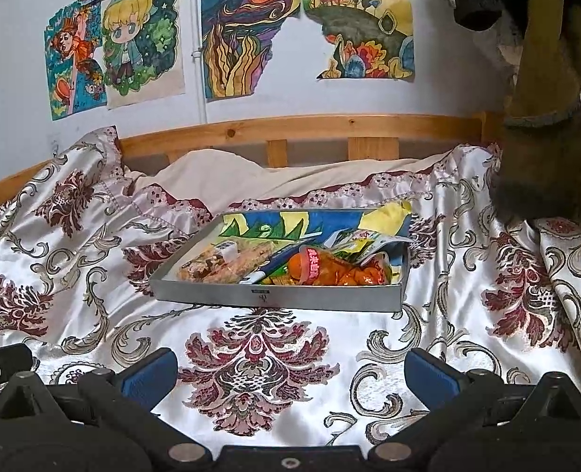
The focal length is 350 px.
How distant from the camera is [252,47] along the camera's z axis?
784mm

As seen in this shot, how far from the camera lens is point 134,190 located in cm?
75.7

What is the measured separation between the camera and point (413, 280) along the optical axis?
419 millimetres

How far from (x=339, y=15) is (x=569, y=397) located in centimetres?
87.8

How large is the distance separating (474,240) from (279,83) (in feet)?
1.95

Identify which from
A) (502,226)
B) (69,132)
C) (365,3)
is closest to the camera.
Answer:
(502,226)

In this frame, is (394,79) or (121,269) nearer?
(121,269)

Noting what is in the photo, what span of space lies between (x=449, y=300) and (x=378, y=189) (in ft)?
1.07

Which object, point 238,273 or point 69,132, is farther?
point 69,132

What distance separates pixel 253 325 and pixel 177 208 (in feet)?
1.24

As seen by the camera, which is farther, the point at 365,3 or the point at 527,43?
the point at 365,3

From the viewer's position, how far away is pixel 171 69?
2.708ft

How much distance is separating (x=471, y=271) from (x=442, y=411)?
41.5 cm

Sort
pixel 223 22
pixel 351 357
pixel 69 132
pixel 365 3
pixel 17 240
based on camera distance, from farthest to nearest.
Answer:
pixel 69 132
pixel 223 22
pixel 365 3
pixel 17 240
pixel 351 357

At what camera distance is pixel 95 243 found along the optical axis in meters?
0.55

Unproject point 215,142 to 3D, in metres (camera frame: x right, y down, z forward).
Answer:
(-0.182, -0.231, 0.827)

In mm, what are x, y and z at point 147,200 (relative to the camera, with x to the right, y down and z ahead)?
(-297, -78, 693)

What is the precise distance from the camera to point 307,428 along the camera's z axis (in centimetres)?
26.2

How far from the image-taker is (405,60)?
74.3 cm

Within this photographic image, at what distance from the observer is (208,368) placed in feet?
1.15

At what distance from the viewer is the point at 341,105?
81.2 cm

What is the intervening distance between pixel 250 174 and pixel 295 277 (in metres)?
0.40

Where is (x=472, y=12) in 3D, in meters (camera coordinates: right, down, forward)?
(0.258, -0.330, 0.382)
